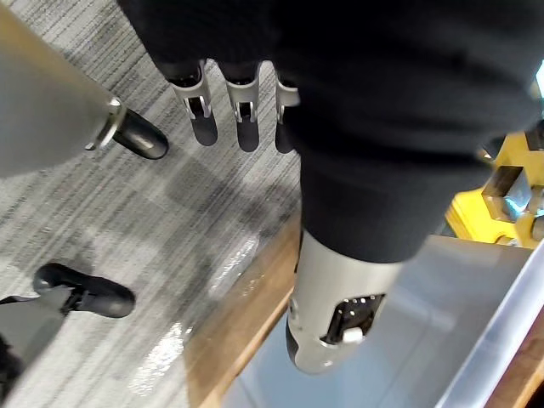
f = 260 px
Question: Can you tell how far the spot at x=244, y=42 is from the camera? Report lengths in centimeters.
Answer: approx. 6.9cm

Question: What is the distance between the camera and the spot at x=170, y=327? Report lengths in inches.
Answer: approx. 23.9in

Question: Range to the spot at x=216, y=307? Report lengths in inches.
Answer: approx. 25.0in

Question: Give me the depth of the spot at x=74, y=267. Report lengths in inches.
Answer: approx. 20.9in

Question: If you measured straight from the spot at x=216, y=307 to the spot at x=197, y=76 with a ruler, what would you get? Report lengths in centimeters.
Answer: approx. 60.6cm

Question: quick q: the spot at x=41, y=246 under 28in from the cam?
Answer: yes

